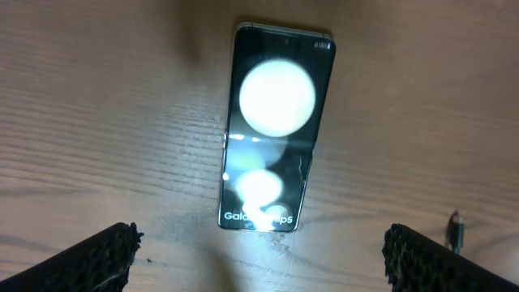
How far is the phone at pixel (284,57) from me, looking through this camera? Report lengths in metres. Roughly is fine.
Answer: 0.18m
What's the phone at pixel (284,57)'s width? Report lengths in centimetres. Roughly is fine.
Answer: 7cm
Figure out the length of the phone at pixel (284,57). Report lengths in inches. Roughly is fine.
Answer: 6in
